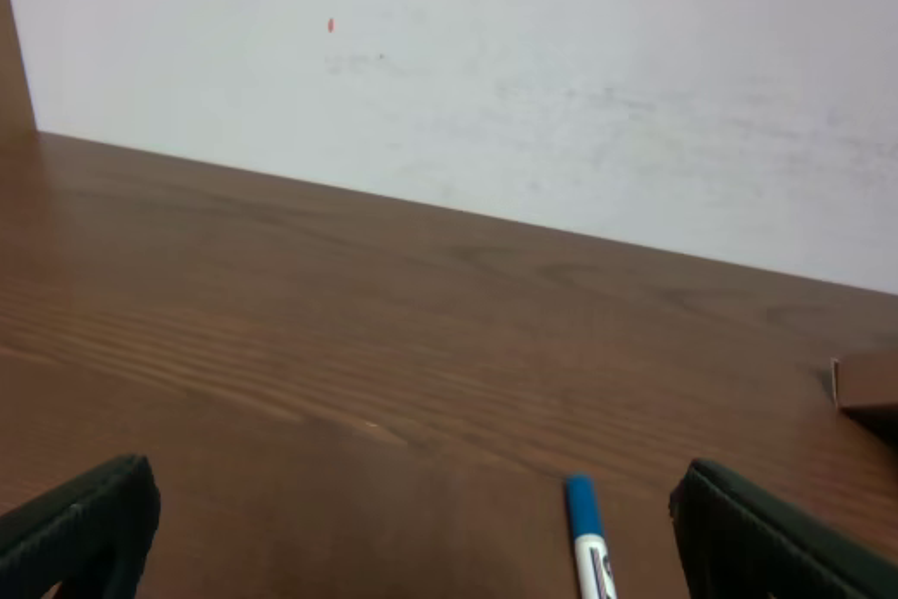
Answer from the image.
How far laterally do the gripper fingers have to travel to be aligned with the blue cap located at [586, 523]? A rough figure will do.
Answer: 9 centimeters right
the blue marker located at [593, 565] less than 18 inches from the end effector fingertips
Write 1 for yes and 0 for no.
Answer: 1
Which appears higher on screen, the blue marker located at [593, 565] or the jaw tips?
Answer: the jaw tips
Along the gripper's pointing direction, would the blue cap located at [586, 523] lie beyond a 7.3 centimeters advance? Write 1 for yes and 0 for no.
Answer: 1
